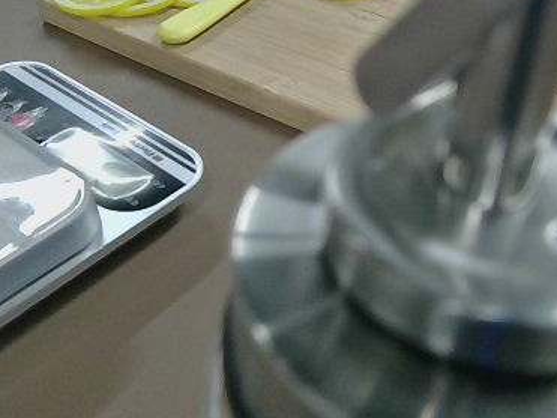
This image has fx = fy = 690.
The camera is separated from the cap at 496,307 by 8.7 cm.
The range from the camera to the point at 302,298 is 10.4 cm.
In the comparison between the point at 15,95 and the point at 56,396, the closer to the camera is the point at 56,396.
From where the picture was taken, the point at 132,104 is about 37.4 cm away.
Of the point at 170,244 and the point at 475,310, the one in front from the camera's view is the point at 475,310.
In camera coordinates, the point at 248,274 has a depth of 10.7 cm.
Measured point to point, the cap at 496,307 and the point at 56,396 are 19.5 cm apart.
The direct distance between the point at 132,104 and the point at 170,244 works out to 11.0 cm.
